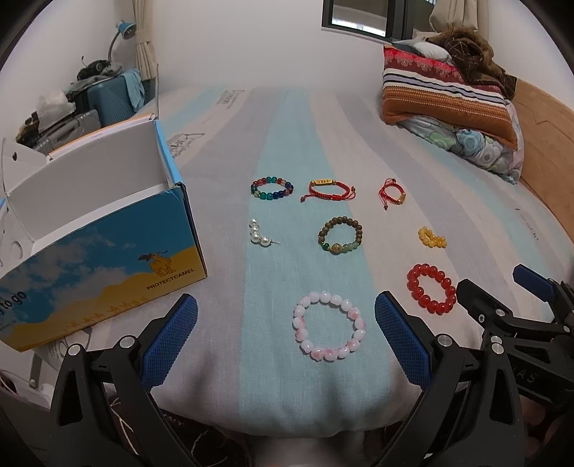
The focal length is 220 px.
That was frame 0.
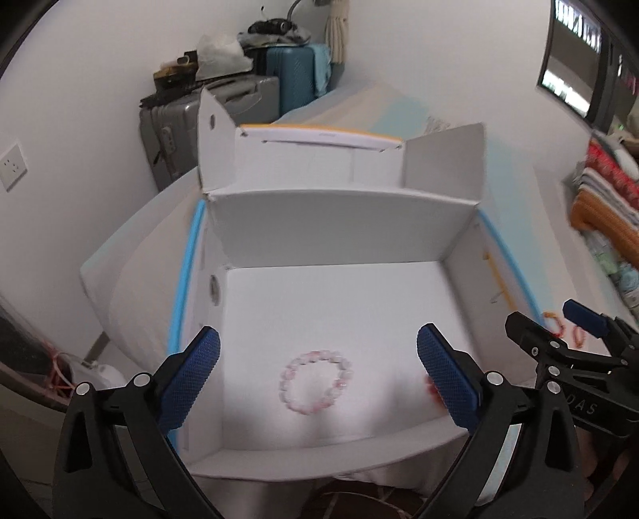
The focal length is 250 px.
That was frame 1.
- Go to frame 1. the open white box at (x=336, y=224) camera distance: 27 centimetres
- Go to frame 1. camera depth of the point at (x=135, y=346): 25 centimetres
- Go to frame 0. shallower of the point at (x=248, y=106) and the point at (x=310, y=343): the point at (x=310, y=343)
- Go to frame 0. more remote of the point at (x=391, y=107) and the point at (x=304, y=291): the point at (x=391, y=107)
